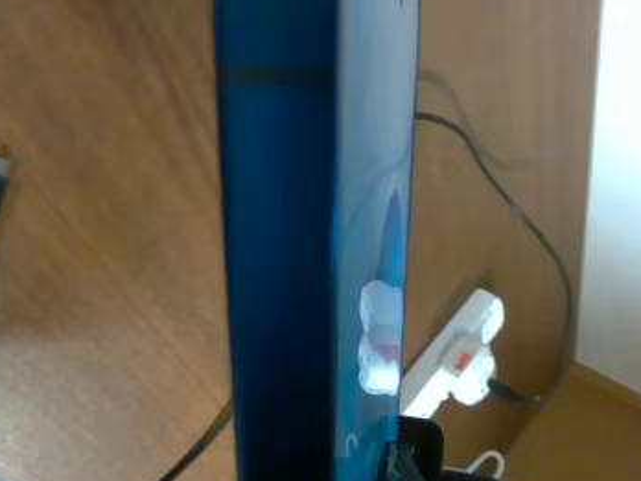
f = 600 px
- Give the depth of point (35, 19) relative to the camera. Answer in centimeters. No need to be exact.
- 23cm
- Give the depth of point (129, 338) relative to the camera. Answer in centimeters. No need to be exact.
- 32cm
- Give the depth of point (207, 325) relative to the camera. Answer in centimeters. No need to be exact.
- 36cm
- Give the depth of point (448, 336) relative to the camera. Answer in centimeters. No need to be exact.
- 58cm
- Give the depth of point (610, 168) relative to the camera. Answer in centimeters. No need to be exact.
- 66cm
